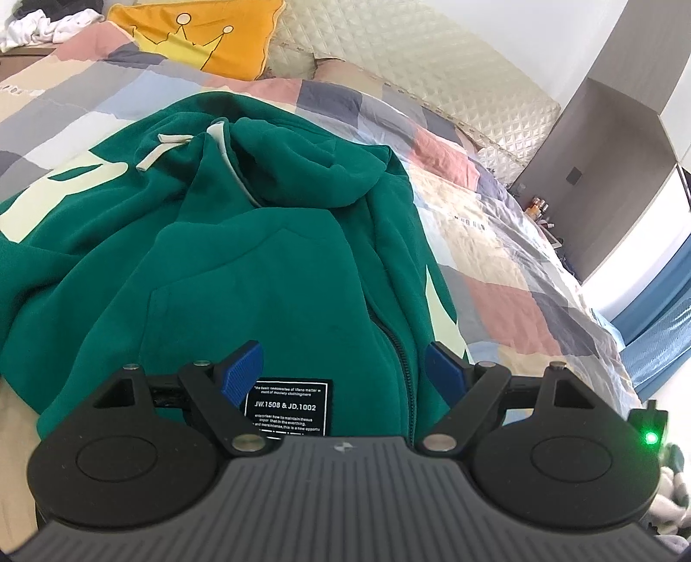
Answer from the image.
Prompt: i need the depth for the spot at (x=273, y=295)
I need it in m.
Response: 0.230 metres

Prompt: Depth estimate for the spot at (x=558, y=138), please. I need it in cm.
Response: 120.2 centimetres

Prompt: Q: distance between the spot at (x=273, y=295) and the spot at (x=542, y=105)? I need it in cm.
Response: 146.0 centimetres

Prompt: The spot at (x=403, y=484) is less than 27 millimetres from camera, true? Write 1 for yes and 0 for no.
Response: 0

